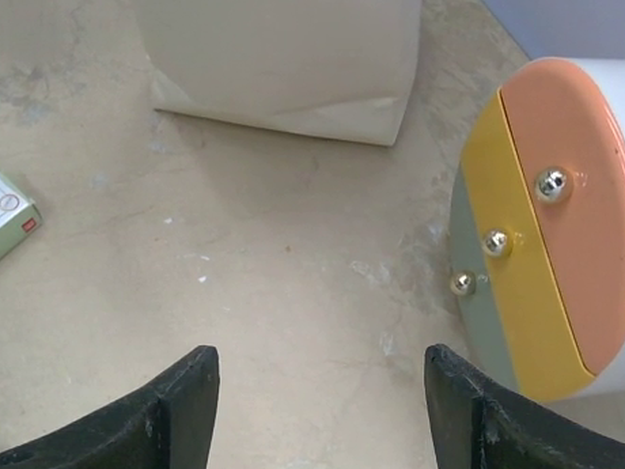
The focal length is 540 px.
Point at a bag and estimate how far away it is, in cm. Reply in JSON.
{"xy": [303, 49], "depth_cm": 45.7}
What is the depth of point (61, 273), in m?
0.49
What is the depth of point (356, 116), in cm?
53.2
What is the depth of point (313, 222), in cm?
53.5
